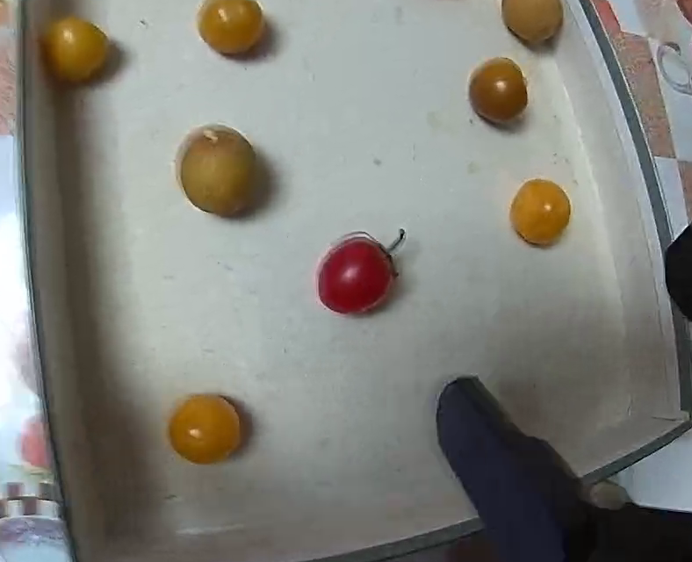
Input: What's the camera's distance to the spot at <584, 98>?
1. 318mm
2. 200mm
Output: 2
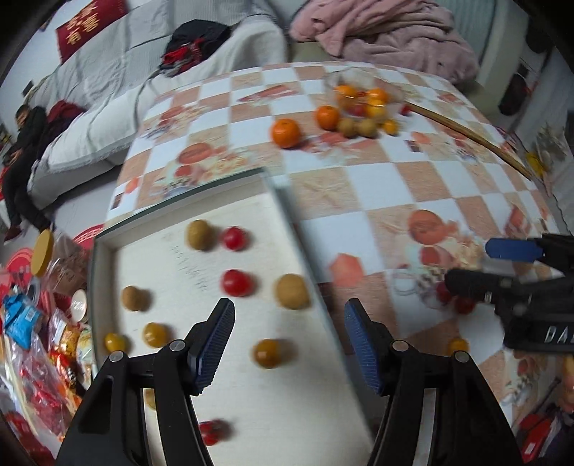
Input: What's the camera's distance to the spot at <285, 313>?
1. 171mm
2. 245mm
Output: 1
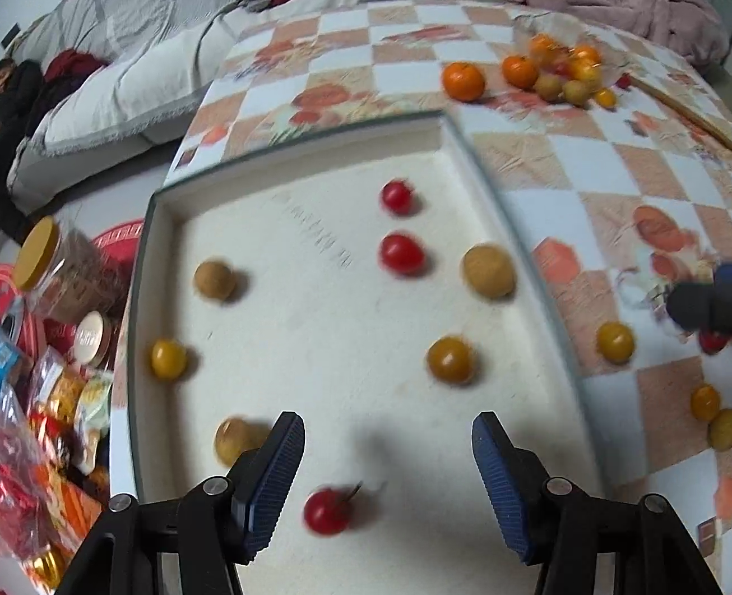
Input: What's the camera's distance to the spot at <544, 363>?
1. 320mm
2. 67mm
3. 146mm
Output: 3
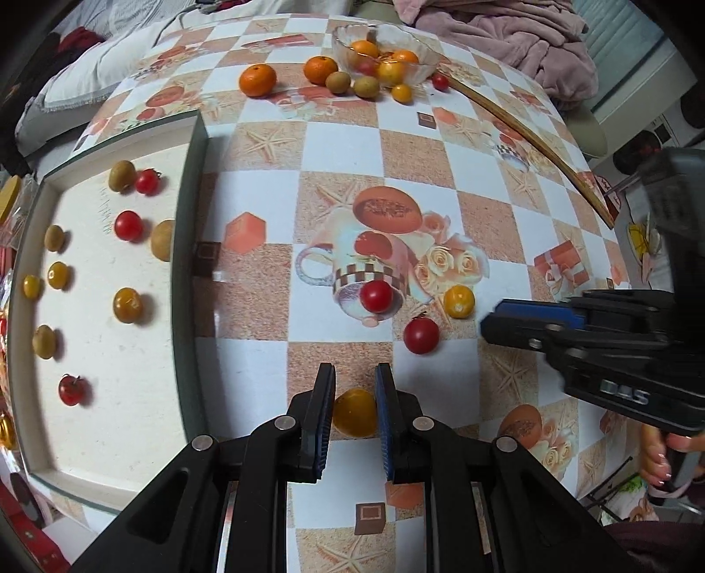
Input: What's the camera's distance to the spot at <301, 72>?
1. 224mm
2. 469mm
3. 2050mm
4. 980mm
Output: 1
